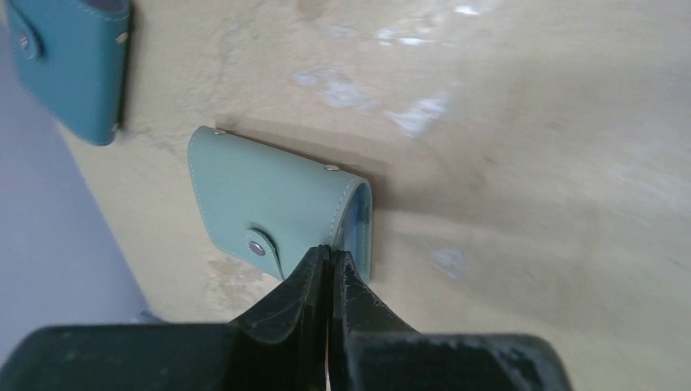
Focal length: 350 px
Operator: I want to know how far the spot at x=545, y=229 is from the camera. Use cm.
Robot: 13.4 centimetres.
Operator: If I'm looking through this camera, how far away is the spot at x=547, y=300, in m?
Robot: 0.149 metres.
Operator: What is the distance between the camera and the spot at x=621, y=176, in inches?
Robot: 4.5 inches.
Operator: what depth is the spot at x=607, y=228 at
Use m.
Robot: 0.123 metres.
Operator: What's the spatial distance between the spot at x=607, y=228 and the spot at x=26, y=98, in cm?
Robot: 42.1 centimetres.
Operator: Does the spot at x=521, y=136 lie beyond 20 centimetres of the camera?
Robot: No.
